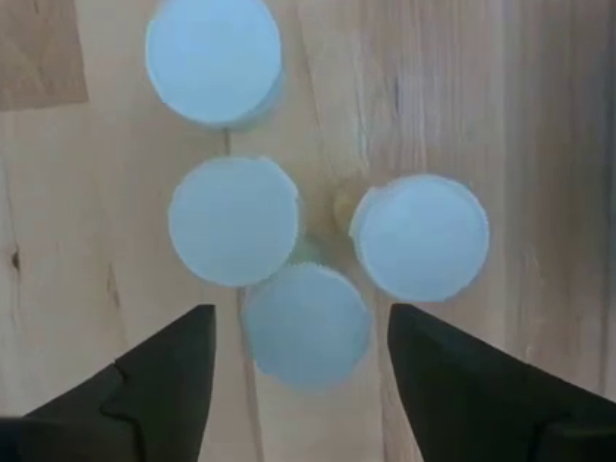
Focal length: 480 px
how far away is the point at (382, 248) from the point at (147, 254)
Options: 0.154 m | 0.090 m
0.090 m
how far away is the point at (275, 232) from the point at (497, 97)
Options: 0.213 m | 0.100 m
0.100 m
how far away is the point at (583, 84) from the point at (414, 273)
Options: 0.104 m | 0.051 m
0.104 m
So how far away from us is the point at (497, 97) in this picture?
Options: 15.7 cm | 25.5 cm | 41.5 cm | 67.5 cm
15.7 cm
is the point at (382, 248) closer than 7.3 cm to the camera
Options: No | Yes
No
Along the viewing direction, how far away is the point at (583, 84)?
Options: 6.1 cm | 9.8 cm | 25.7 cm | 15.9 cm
15.9 cm
